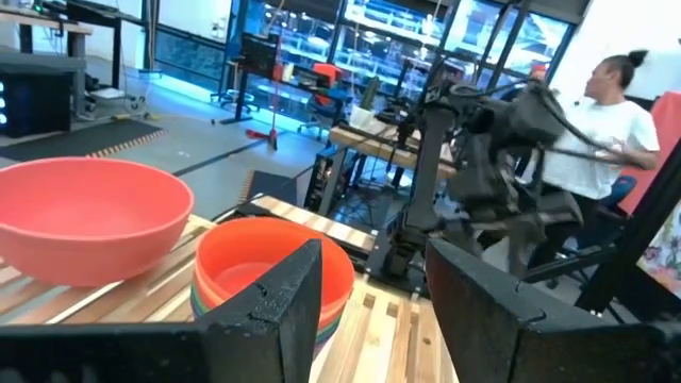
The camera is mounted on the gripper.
Distance from the claw tips to the red bowl near 96,212 is estimated at 34.7 centimeters.
Straight-line range from the fingertips to the orange bowl near 245,245: 20.9 centimeters.
